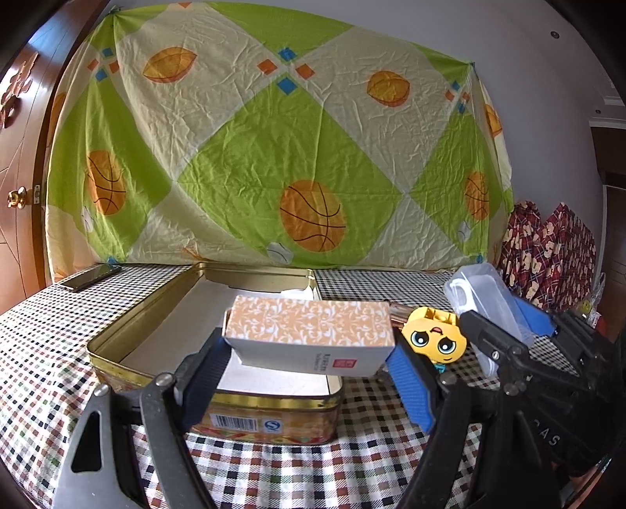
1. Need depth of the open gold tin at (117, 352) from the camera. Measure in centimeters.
15.8 cm
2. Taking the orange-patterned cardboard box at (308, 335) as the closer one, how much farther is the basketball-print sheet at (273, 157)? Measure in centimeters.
37.3 cm
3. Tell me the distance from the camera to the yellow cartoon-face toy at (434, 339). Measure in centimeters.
18.1 cm
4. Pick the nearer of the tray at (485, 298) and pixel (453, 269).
The tray at (485, 298)
